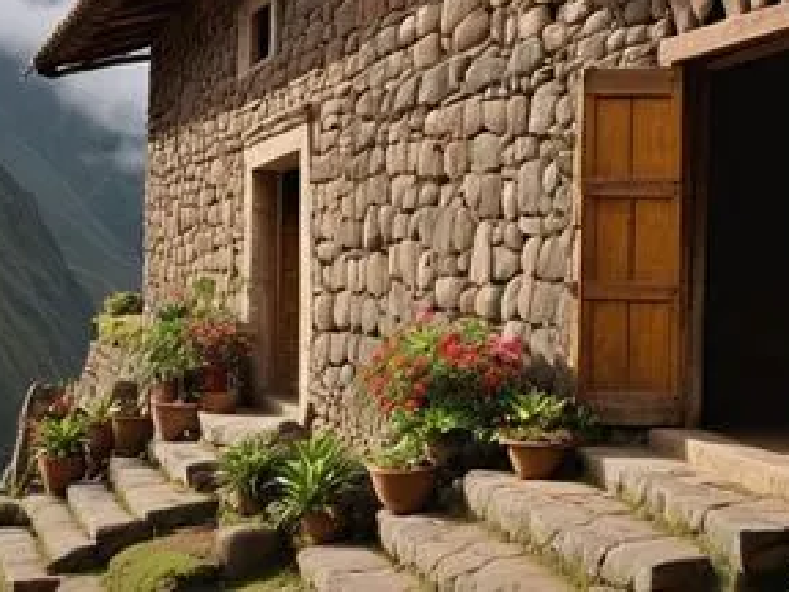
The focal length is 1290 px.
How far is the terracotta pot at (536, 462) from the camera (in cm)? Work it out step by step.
Edge pixels: (503, 445), (570, 447)
True size: about 31.6 cm
Size in the image = sqrt((570 - 503)^2 + (447 - 445)^2) = 67 px
Distance = focal length * true size / size in the image = 1290 * 31.6 / 67 = 608.4 cm
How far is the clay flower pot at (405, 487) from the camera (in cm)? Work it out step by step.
Edge pixels: (370, 483), (435, 483)
True size: about 31.1 cm
Size in the image = 435 - 370 = 65 px
Distance = focal length * true size / size in the image = 1290 * 31.1 / 65 = 617.2 cm
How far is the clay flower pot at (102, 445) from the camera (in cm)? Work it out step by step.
Edge pixels: (100, 419), (100, 467)
True size: about 36.0 cm
Size in the image = 467 - 419 = 48 px
Distance = focal length * true size / size in the image = 1290 * 36.0 / 48 = 967.5 cm
